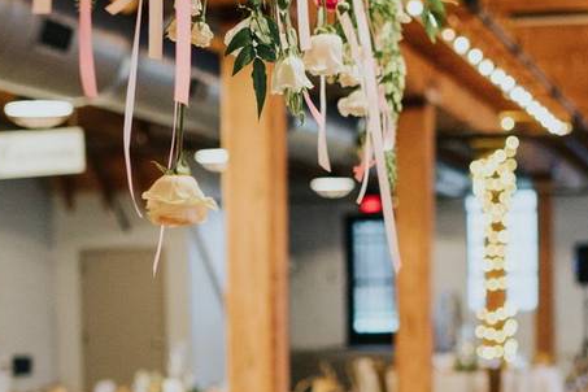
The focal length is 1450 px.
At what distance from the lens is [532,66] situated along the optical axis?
12.1 m

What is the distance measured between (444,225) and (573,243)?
228cm

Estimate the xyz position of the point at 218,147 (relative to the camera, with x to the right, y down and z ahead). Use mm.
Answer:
(-832, -540, 16204)

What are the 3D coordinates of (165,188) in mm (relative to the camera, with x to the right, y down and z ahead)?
(-185, -10, 2109)

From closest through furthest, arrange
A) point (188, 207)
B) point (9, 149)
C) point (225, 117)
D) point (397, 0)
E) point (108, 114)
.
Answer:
point (188, 207)
point (397, 0)
point (225, 117)
point (9, 149)
point (108, 114)

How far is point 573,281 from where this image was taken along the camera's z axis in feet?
78.0

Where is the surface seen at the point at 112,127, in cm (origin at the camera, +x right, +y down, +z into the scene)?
(-206, -77, 1666)

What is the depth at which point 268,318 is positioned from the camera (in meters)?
7.61

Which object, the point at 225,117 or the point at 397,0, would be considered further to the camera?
the point at 225,117

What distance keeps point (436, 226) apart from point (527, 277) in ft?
6.22

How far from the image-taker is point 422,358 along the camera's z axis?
1228 cm

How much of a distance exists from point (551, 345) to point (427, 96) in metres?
9.40

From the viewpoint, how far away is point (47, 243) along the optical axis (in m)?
18.7

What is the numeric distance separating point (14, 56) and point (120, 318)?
12.4 m

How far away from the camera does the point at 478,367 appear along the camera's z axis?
1367 cm

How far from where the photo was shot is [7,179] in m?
17.6

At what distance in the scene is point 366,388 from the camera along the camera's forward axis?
1418cm

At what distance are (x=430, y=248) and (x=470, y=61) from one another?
1.84m

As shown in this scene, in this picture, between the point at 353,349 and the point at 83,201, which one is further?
the point at 353,349

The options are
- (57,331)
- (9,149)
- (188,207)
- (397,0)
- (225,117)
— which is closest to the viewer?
(188,207)

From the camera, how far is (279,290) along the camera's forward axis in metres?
7.69

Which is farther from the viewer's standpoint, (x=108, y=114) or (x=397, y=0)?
(x=108, y=114)

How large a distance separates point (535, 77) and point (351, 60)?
10.5m
